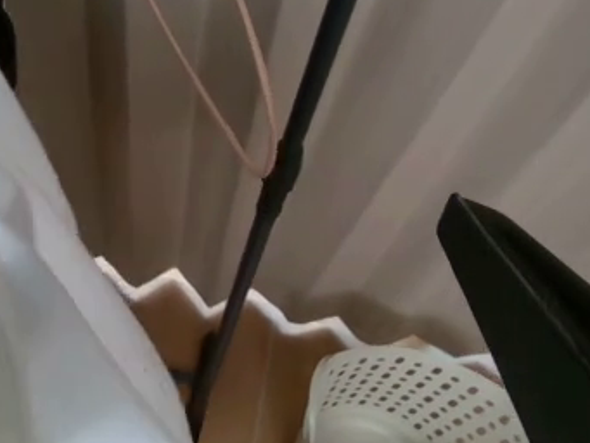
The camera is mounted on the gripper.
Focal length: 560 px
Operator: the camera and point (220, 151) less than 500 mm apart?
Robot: Nope
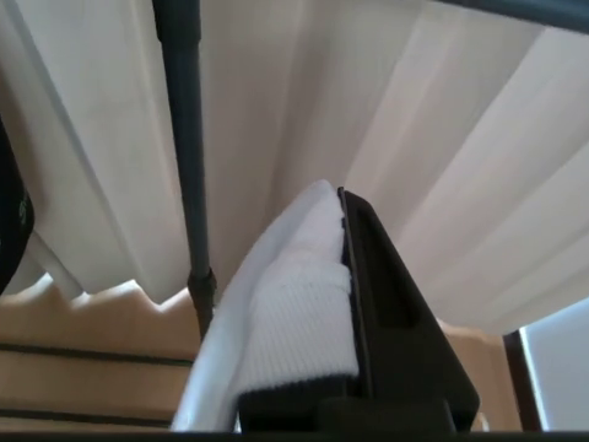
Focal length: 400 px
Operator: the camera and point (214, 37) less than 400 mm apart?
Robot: Nope
